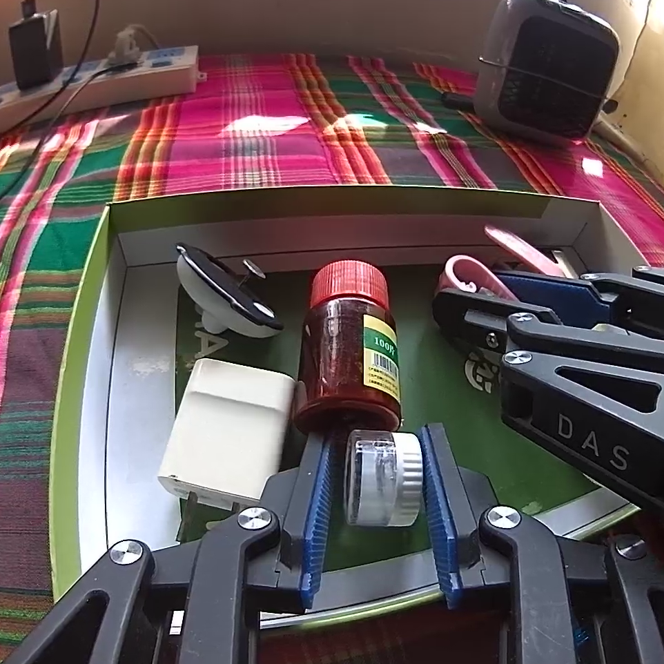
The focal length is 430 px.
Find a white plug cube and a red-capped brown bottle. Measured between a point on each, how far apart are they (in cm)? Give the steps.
White plug cube: at (226, 431), depth ≈ 10.9 cm
Red-capped brown bottle: at (349, 341), depth ≈ 12.2 cm
Gap across the image ≈ 4.1 cm
Depth gap = 12.2 − 10.9 = 1.3 cm
Straight-line distance = √(gap across the image² + depth gap²) = √(4.1² + 1.3²) = 4.3 cm
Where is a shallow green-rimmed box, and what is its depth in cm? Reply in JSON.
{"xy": [84, 307], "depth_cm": 11.3}
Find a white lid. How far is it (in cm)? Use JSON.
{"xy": [410, 480], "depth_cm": 10.3}
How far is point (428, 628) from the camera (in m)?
0.102
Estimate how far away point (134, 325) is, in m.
0.146
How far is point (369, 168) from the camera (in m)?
0.249
